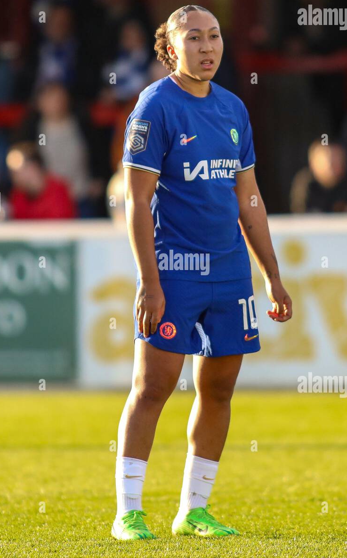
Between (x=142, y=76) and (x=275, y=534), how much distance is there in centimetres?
811

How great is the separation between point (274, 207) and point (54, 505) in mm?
7659

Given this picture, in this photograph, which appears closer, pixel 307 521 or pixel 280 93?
pixel 307 521

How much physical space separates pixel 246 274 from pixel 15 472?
2.45 metres

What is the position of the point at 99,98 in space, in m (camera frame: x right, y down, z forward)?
(-0.80, -1.95, 12.98)

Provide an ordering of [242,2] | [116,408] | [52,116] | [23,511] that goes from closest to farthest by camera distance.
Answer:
[23,511] < [116,408] < [52,116] < [242,2]

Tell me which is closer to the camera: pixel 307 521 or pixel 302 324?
pixel 307 521

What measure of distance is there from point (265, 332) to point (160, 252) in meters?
5.35

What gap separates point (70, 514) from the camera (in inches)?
210

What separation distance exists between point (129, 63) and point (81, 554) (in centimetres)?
856

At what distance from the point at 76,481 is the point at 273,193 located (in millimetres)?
6991

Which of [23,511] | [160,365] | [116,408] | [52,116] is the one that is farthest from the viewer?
[52,116]

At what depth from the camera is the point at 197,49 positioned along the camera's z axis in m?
4.57

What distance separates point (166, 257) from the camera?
4.65 m

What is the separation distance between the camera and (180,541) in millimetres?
4609

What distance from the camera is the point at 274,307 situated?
16.2ft

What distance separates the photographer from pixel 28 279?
10.2m

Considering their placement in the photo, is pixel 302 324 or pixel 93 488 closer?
pixel 93 488

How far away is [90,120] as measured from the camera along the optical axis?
12383 millimetres

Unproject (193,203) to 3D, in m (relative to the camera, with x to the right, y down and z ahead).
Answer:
(0.08, -0.29, 4.63)

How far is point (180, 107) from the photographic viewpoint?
460 cm

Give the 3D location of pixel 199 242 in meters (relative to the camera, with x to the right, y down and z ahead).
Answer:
(0.10, -0.14, 4.66)

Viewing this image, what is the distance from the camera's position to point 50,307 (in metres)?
10.1
